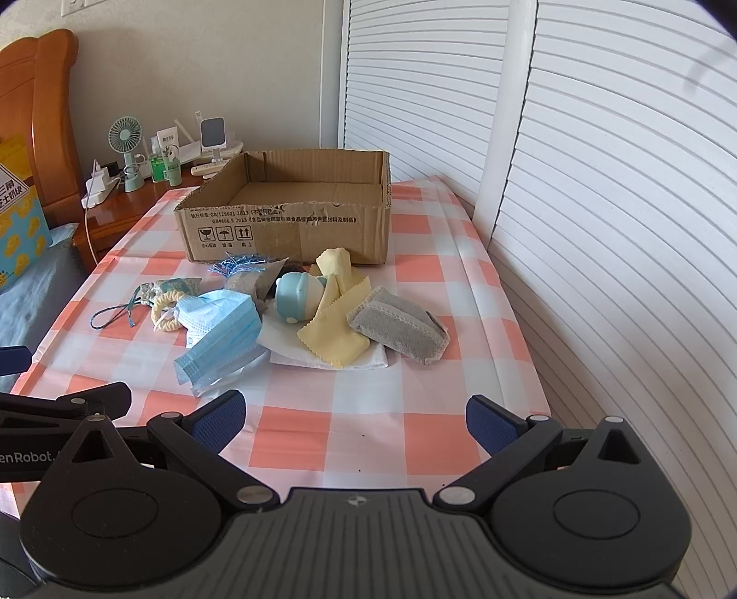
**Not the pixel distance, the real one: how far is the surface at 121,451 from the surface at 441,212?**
About 52 cm apart.

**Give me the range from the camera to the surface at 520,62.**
Approximately 32 cm.

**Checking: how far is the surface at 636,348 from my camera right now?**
It's roughly 29 cm from the lens.

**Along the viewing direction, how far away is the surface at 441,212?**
Estimated at 51 cm.

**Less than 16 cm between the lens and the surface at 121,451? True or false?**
True

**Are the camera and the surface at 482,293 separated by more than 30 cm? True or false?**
True

